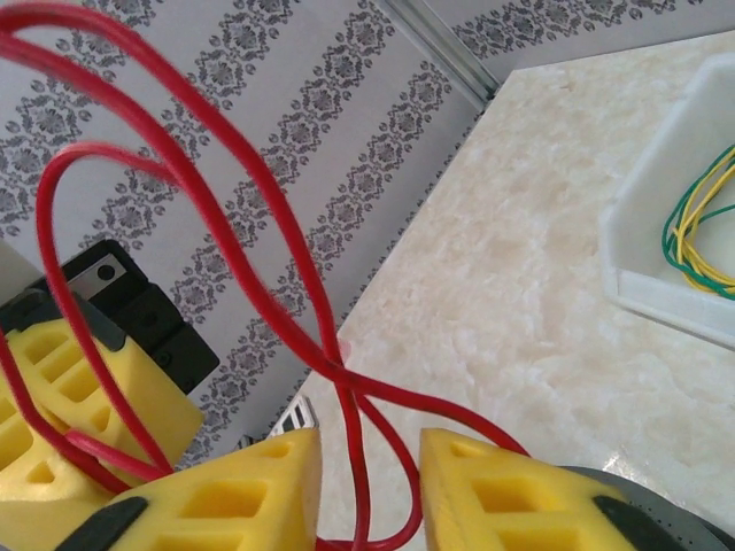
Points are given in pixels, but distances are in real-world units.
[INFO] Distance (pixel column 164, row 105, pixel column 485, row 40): 46.6 cm
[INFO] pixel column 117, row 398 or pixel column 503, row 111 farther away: pixel column 503, row 111
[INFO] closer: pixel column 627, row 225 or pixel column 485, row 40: pixel column 627, row 225
